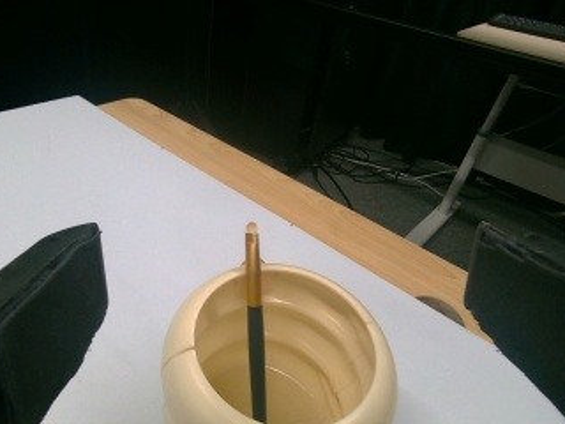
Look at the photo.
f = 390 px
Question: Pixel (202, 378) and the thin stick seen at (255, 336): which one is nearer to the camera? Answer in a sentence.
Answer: Pixel (202, 378) and the thin stick seen at (255, 336) differ in depth, and the closer of them is pixel (202, 378).

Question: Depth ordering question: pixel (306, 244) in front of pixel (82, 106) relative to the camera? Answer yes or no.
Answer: Yes.

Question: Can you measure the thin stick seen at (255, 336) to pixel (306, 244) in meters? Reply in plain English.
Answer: Straight-line distance, the thin stick seen at (255, 336) to pixel (306, 244): 0.198 m.

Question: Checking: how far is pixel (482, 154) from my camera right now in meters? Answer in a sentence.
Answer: In this image, the depth of pixel (482, 154) is roughly 1.550 m.

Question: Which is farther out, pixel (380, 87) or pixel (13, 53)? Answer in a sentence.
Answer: Comparing pixel (380, 87) with pixel (13, 53), the object at greater depth is pixel (380, 87).

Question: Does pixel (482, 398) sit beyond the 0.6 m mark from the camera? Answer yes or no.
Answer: No.

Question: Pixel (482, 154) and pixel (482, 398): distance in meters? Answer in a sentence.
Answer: Taking depth into account, pixel (482, 154) and pixel (482, 398) are 1.466 m apart.

